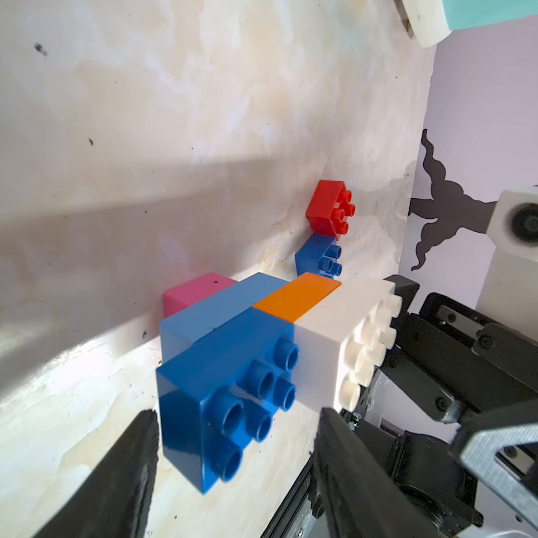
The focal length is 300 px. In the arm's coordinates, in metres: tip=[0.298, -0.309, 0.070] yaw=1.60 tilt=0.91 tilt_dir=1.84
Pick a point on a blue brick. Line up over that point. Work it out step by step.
Blue brick: pixel (226, 385)
Going straight down, the gripper lands at: (233, 428)
Offset right in the picture ≈ -0.004 m
Offset up in the picture ≈ 0.019 m
Picture right, in the arm's axes = (cos(yaw), sin(yaw)) = (cos(1.60), sin(1.60)) = (-0.029, 1.000)
Picture up, in the arm's axes = (-sin(yaw), cos(yaw)) = (-1.000, -0.029)
Move = offset right × picture right + offset up × picture up = -0.004 × (-0.029, 1.000) + 0.019 × (-1.000, -0.029) = (-0.019, -0.005) m
Goal = tip + move = (0.298, -0.309) + (-0.019, -0.005) = (0.279, -0.314) m
Distance to move = √((-0.019)² + (-0.005)²) = 0.01965 m
Lined up before moving (within 0.02 m)? 0.01965 < 0.02, so yes
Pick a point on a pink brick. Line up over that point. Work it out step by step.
Pink brick: pixel (208, 284)
Going straight down, the gripper lands at: (233, 428)
Offset right in the picture ≈ 0.036 m (as if seen from straight overhead; perspective puts the point's pixel left of the landing spot)
Offset up in the picture ≈ 0.025 m
Picture right, in the arm's axes = (cos(yaw), sin(yaw)) = (cos(1.60), sin(1.60)) = (-0.029, 1.000)
Picture up, in the arm's axes = (-sin(yaw), cos(yaw)) = (-1.000, -0.029)
Move = offset right × picture right + offset up × picture up = 0.036 × (-0.029, 1.000) + 0.025 × (-1.000, -0.029) = (-0.026, 0.035) m
Goal = tip + move = (0.298, -0.309) + (-0.026, 0.035) = (0.272, -0.274) m
Distance to move = √((-0.026)² + 0.035²) = 0.044 m
Lined up before moving (within 0.02 m)? 0.044 ≥ 0.02, so no
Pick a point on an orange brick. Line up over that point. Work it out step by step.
Orange brick: pixel (292, 301)
Going straight down, the gripper lands at: (233, 428)
Offset right in the picture ≈ 0.046 m
Offset up in the picture ≈ 0.025 m
Picture right, in the arm's axes = (cos(yaw), sin(yaw)) = (cos(1.60), sin(1.60)) = (-0.029, 1.000)
Picture up, in the arm's axes = (-sin(yaw), cos(yaw)) = (-1.000, -0.029)
Move = offset right × picture right + offset up × picture up = 0.046 × (-0.029, 1.000) + 0.025 × (-1.000, -0.029) = (-0.026, 0.045) m
Goal = tip + move = (0.298, -0.309) + (-0.026, 0.045) = (0.272, -0.264) m
Distance to move = √((-0.026)² + 0.045²) = 0.052 m
Lined up before moving (within 0.02 m)? 0.052 ≥ 0.02, so no
